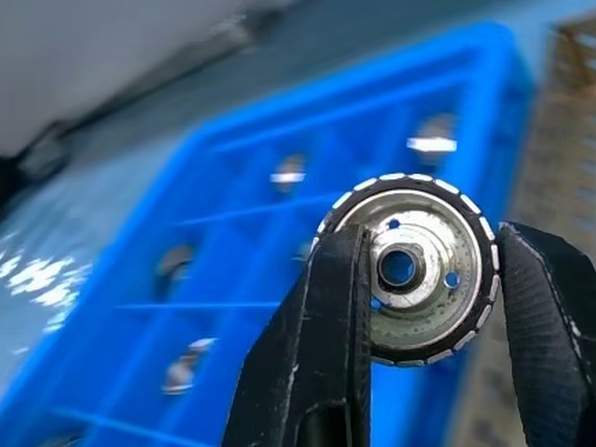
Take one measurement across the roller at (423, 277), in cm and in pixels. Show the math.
Actual size ~ 3.5 cm
Opposite edges: (371, 180), (461, 347)
Size in the image = sqrt((461 - 371)**2 + (347 - 180)**2) = 190 px
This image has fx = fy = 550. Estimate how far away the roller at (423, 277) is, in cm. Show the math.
Depth = focal length * actual size / size in the image = 550 * 3.5 / 190 = 10.1 cm
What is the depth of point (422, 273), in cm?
9.9
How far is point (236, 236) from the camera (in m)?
0.29
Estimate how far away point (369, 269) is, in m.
0.09
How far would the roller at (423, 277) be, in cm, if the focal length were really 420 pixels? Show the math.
Depth = focal length * actual size / size in the image = 420 * 3.5 / 190 = 7.7 cm
